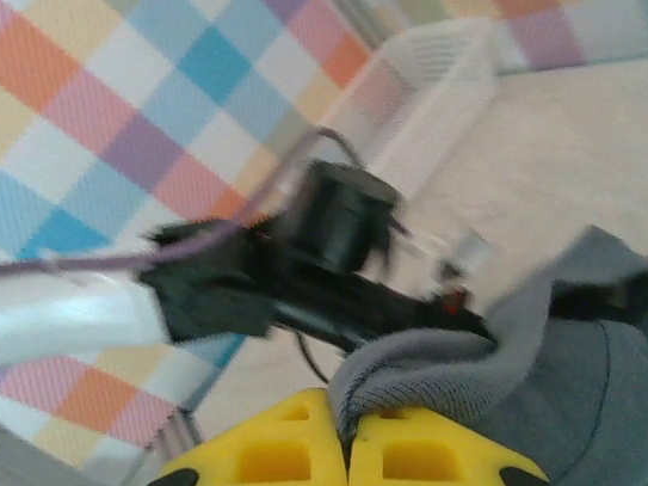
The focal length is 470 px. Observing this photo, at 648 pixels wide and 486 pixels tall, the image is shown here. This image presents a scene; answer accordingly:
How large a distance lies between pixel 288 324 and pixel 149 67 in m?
0.521

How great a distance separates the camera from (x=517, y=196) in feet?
1.779

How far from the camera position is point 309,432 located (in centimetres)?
7.3

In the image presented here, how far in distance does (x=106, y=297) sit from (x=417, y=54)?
0.687 m

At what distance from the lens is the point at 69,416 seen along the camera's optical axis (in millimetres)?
716

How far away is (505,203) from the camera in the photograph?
21.58 inches

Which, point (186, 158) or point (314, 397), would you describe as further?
point (186, 158)

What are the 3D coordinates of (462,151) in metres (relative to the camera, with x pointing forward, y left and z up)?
(0.665, -0.199, 0.132)

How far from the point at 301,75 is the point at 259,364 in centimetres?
47.9

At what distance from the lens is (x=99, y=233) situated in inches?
27.08

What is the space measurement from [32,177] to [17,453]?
1.265ft

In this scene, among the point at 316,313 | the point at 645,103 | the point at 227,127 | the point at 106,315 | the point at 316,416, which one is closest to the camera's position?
the point at 316,416

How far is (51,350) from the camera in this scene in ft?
0.959

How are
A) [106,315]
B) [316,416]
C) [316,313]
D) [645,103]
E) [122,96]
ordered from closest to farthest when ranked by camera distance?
[316,416]
[106,315]
[316,313]
[645,103]
[122,96]

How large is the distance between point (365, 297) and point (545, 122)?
400 millimetres

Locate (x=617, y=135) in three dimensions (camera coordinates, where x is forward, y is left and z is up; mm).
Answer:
(491, -317, 116)

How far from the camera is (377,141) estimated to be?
0.834m

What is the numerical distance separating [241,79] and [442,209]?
0.383 m

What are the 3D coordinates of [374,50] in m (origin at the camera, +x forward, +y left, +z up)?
(0.848, -0.092, 0.350)

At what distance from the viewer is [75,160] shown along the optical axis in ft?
2.151

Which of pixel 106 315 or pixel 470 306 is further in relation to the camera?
pixel 470 306

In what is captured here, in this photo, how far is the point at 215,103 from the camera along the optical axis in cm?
73.6

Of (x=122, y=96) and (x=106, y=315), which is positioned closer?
(x=106, y=315)
